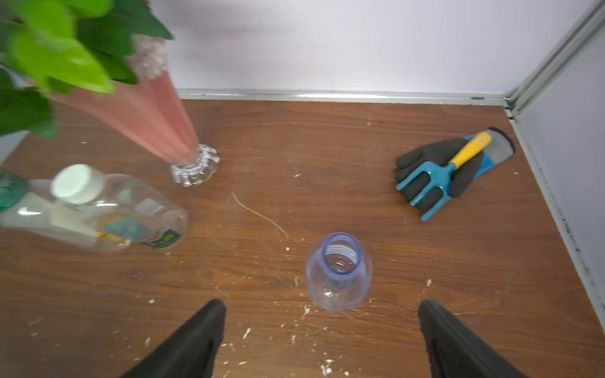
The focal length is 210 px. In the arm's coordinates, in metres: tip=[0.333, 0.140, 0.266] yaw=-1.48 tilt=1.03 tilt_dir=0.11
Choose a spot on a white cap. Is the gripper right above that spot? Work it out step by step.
White cap: at (78, 184)
Where the gripper would land: (319, 327)
Gap right in the picture ~ -0.266 m
Gap up in the picture ~ 0.120 m
Picture right, in the arm's axes = (cos(yaw), sin(yaw)) = (cos(-1.48), sin(-1.48)) = (0.091, -0.996)
Picture up, in the arm's axes = (-sin(yaw), cos(yaw)) = (0.996, 0.091)
Move = gap right * picture right + gap up * picture up = -0.266 * (0.091, -0.996) + 0.120 * (0.996, 0.091) = (0.095, 0.276) m
Target = tip + move = (0.333, 0.140) + (0.095, 0.276) = (0.428, 0.416) m
Length of the move = sqrt(0.095**2 + 0.276**2) = 0.292 m
Lined up (within 0.02 m)? 0.292 >= 0.02, so no
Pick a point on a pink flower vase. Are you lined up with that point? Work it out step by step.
Pink flower vase: at (143, 111)
Where the gripper would land: (319, 327)
Gap right in the picture ~ -0.223 m
Gap up in the picture ~ 0.213 m
Picture right, in the arm's axes = (cos(yaw), sin(yaw)) = (cos(-1.48), sin(-1.48)) = (0.091, -0.996)
Picture up, in the arm's axes = (-sin(yaw), cos(yaw)) = (0.996, 0.091)
Move = gap right * picture right + gap up * picture up = -0.223 * (0.091, -0.996) + 0.213 * (0.996, 0.091) = (0.192, 0.241) m
Target = tip + move = (0.333, 0.140) + (0.192, 0.241) = (0.525, 0.381) m
Length of the move = sqrt(0.192**2 + 0.241**2) = 0.308 m
Lined up (within 0.02 m)? 0.308 >= 0.02, so no
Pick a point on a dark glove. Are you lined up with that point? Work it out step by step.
Dark glove: at (438, 152)
Where the gripper would land: (319, 327)
Gap right in the picture ~ 0.235 m
Gap up in the picture ~ 0.276 m
Picture right, in the arm's axes = (cos(yaw), sin(yaw)) = (cos(-1.48), sin(-1.48)) = (0.091, -0.996)
Picture up, in the arm's axes = (-sin(yaw), cos(yaw)) = (0.996, 0.091)
Move = gap right * picture right + gap up * picture up = 0.235 * (0.091, -0.996) + 0.276 * (0.996, 0.091) = (0.296, -0.209) m
Target = tip + move = (0.333, 0.140) + (0.296, -0.209) = (0.629, -0.069) m
Length of the move = sqrt(0.296**2 + (-0.209)**2) = 0.362 m
Lined up (within 0.02 m)? 0.362 >= 0.02, so no
